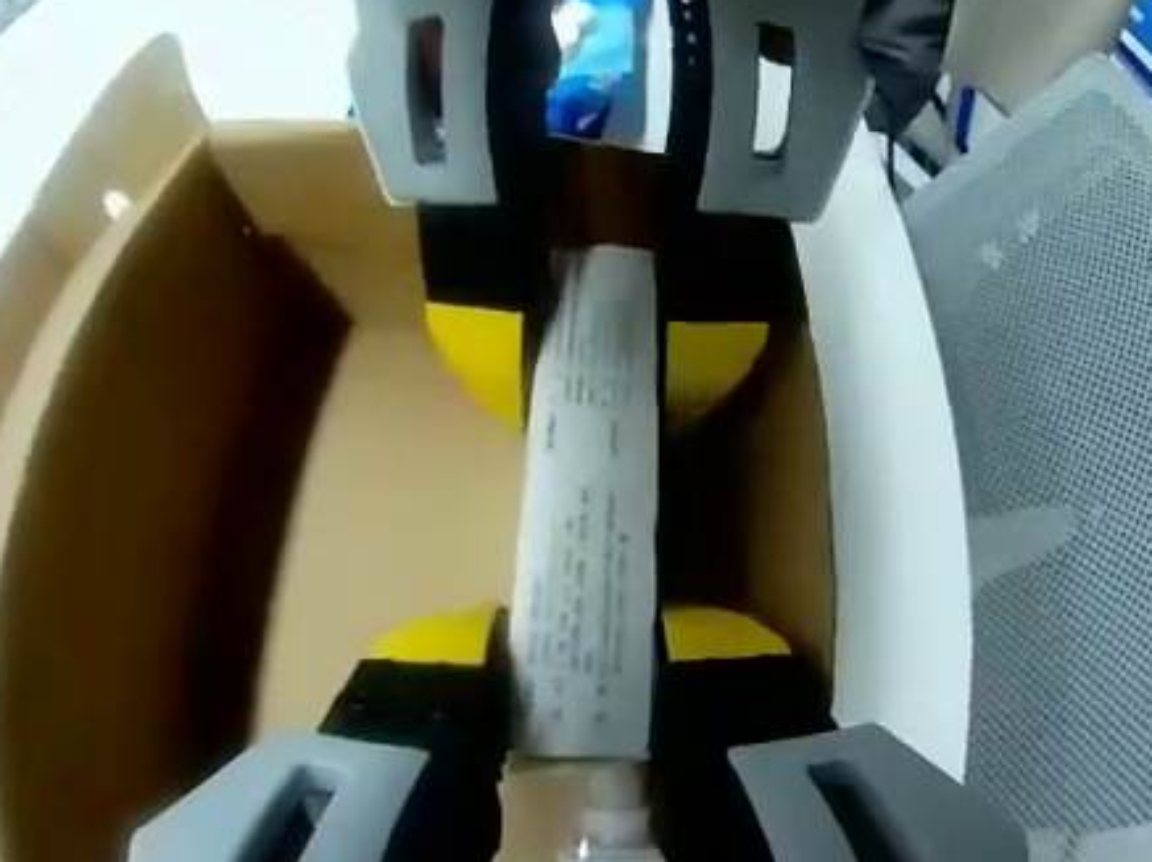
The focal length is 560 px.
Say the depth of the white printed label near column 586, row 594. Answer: approx. 10.2 centimeters
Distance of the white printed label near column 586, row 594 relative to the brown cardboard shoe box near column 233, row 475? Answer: approx. 11.5 centimeters
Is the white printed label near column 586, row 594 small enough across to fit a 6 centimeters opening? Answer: yes
